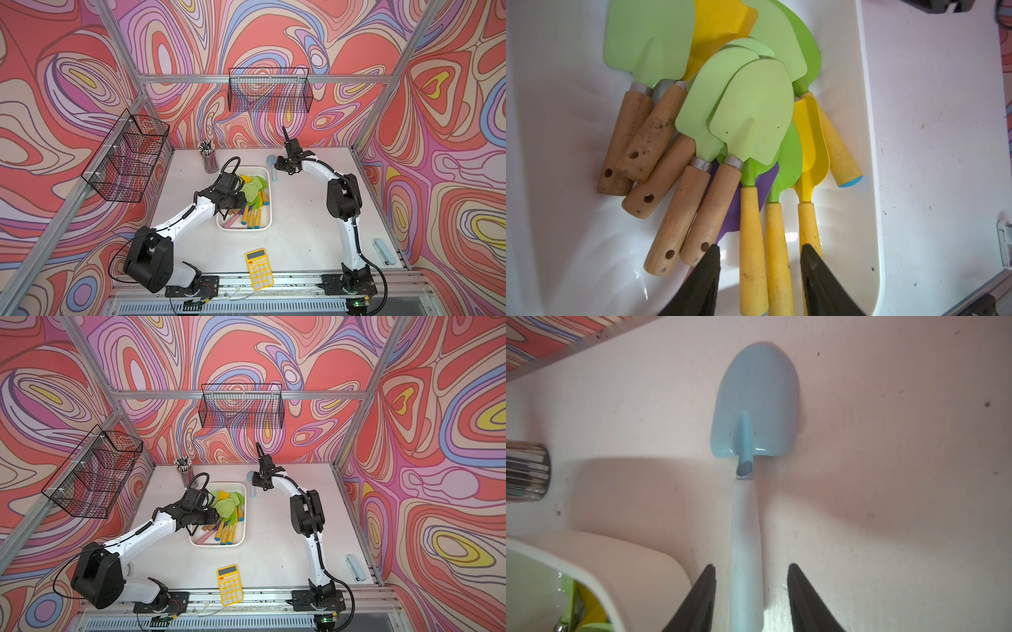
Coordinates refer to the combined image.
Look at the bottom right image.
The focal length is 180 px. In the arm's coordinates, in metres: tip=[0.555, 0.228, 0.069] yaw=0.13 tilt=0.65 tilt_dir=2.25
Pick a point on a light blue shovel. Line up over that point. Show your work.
Light blue shovel: at (755, 405)
Going straight down, the gripper lands at: (774, 549)
Gap right in the image ≈ -0.006 m
Gap up in the image ≈ 0.098 m
Image right, in the arm's axes = (cos(yaw), sin(yaw)) = (cos(0.13), sin(0.13)) = (0.992, 0.130)
Image up, in the arm's axes = (-sin(yaw), cos(yaw)) = (-0.130, 0.992)
Move = gap right · image right + gap up · image up = -0.006 · (0.992, 0.130) + 0.098 · (-0.130, 0.992) = (-0.019, 0.096) m
Target = tip + move = (0.555, 0.228) + (-0.019, 0.096) = (0.536, 0.324) m
Length of the move = √((-0.019)² + 0.096²) = 0.098 m
Lined up before moving (within 0.02 m)? 0.098 ≥ 0.02, so no
